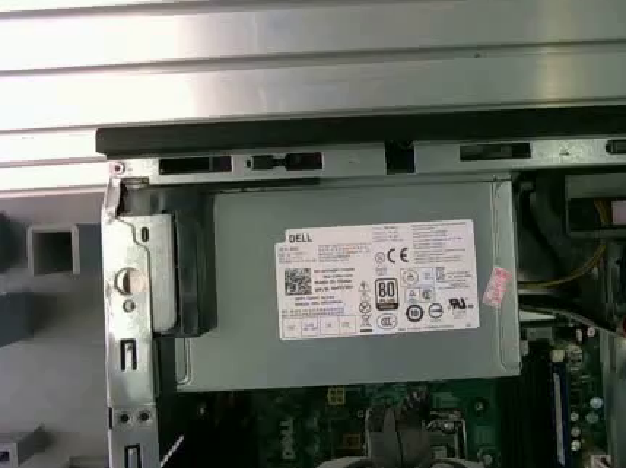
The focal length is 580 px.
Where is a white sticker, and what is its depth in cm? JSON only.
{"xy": [394, 277], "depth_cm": 22.3}
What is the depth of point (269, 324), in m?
0.221
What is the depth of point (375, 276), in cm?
22.3
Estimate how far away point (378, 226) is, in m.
0.223
